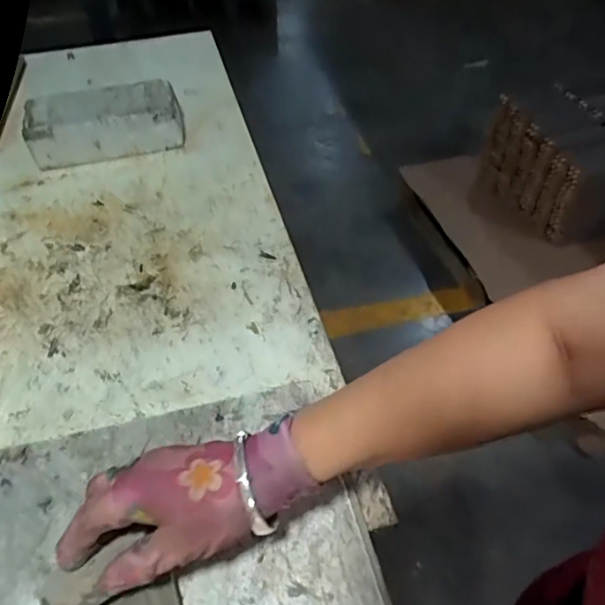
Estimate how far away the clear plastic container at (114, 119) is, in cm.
80.1
